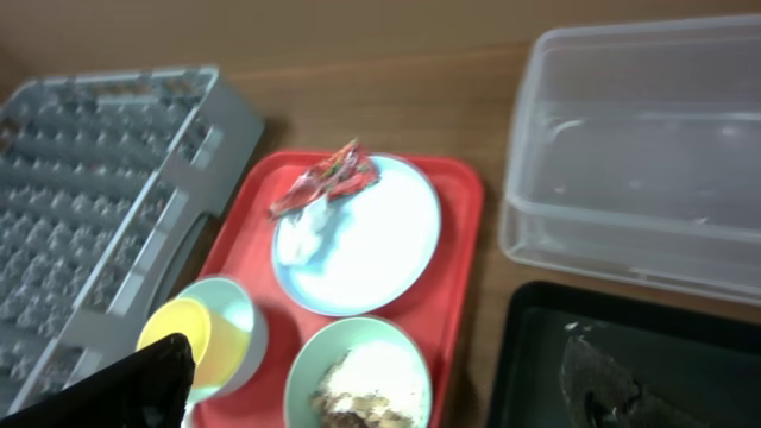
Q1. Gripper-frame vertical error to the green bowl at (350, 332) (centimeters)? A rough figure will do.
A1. down: 16 cm

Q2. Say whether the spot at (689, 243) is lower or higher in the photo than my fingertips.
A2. higher

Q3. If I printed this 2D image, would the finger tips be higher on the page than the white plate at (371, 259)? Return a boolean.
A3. false

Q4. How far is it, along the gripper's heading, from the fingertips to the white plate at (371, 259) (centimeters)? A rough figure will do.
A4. around 27 cm

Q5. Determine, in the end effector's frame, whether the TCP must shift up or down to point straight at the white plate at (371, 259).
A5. down

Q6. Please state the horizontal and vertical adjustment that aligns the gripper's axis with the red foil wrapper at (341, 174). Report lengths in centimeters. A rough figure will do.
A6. left: 4 cm and down: 7 cm

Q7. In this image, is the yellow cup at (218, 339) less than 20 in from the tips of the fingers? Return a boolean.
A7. true

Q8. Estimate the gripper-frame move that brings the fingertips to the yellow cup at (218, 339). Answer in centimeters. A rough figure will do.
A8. left: 14 cm, down: 16 cm and forward: 18 cm

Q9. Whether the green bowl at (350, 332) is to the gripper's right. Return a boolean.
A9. false

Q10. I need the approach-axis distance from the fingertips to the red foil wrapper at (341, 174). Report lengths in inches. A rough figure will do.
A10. around 13 in

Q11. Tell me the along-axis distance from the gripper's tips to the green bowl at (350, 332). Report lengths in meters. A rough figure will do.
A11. around 0.19 m

